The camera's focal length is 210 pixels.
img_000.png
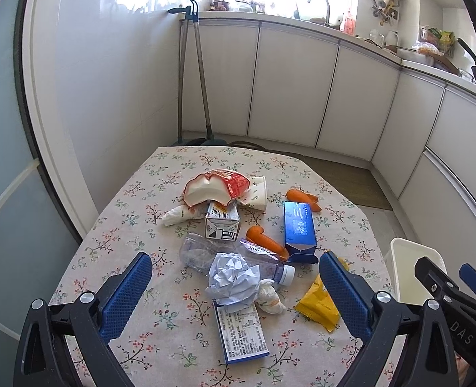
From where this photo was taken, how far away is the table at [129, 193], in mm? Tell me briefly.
Around 438 millimetres.
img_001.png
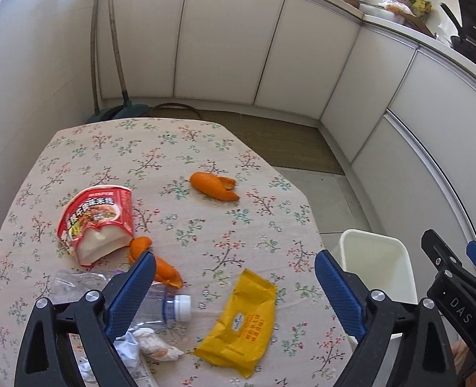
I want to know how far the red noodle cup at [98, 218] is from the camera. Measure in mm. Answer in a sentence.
Its depth is about 213 millimetres.
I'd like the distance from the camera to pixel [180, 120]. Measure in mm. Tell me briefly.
Roughly 452 millimetres.
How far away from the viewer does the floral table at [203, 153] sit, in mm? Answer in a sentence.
It's about 404 millimetres away.
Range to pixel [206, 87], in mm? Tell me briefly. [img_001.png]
About 883 millimetres from the camera.
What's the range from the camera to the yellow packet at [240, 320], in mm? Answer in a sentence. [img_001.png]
The yellow packet at [240, 320] sits about 215 millimetres away.
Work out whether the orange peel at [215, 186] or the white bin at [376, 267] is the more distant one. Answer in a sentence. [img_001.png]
The white bin sits farther back.
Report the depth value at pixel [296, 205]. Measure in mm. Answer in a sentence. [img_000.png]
That's 396 millimetres.
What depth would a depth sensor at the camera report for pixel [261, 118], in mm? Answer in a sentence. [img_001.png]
It's 1077 millimetres away.
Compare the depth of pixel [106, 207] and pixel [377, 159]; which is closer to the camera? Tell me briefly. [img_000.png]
Should be pixel [106, 207].
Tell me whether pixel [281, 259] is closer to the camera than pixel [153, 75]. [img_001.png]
yes
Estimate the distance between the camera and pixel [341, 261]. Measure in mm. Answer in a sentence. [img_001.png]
It's about 308 millimetres away.
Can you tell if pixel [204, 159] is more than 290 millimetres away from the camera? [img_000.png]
yes
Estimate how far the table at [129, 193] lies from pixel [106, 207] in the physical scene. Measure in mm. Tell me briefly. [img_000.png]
approx 68 millimetres
